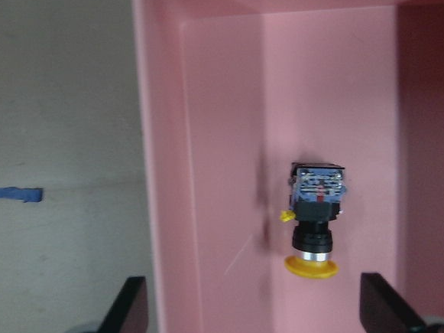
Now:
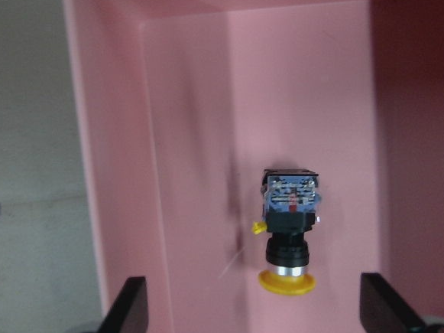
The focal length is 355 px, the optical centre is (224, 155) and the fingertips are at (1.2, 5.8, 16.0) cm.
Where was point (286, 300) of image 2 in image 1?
[311, 283]
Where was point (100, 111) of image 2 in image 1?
[157, 105]
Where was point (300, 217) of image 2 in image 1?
[327, 206]
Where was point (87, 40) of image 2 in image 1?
[150, 40]
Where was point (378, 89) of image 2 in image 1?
[402, 90]
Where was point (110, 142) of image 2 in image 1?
[163, 133]
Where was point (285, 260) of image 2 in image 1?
[311, 246]
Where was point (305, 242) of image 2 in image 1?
[329, 230]
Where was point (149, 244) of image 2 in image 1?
[185, 229]
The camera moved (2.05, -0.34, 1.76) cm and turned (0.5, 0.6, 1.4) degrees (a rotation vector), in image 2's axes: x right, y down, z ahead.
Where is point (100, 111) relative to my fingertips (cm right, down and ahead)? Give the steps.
Match in image 1: (157, 105)
Lens distortion: small
With the camera's turn undone = (157, 105) rotated by (-0.5, -0.6, -1.4) degrees = (152, 110)
Disparity in x = 152 − 100 = 52 px
Pixels from centre = 152 − 224 = -72 px
Depth = (focal length × move right − pixels from centre × move ahead) / disparity = (355 × 2.05 − (-72) × 1.76) / 52 = (727.75 − (-126.72)) / 52 = 854.47 / 52 = 16.4 cm
Right of the camera = (x − centre x) × depth / focal length = (100 − 224) × 16.4 / 355 = -5.7 cm
Down from the camera = (y − centre y) × depth / focal length = (111 − 155) × 16.4 / 355 = -2.0 cm
From the fingertips = (right, down, depth) − fingertips = (-5.7, -2.0, 16.4) − (1.2, 5.8, 16.0) = (-6.9, -7.8, 0.4) cm
If I closed now, would that point be between the fingertips? no
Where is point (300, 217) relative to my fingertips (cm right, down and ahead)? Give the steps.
Match in image 1: (327, 206)
Lens distortion: small
With the camera's turn undone = (327, 206) rotated by (-0.5, -0.6, -1.4) degrees = (324, 207)
Disparity in x = 324 − 300 = 24 px
Pixels from centre = 324 − 224 = 100 px
Depth = (focal length × move right − pixels from centre × move ahead) / disparity = (355 × 2.05 − 100 × 1.76) / 24 = (727.75 − 176) / 24 = 551.75 / 24 = 23.0 cm
Right of the camera = (x − centre x) × depth / focal length = (300 − 224) × 23.0 / 355 = 4.9 cm
Down from the camera = (y − centre y) × depth / focal length = (217 − 155) × 23.0 / 355 = 4.0 cm
From the fingertips = (right, down, depth) − fingertips = (4.9, 4.0, 23.0) − (1.2, 5.8, 16.0) = (3.7, -1.8, 7.0) cm
If I closed now, would that point be between the fingertips? no
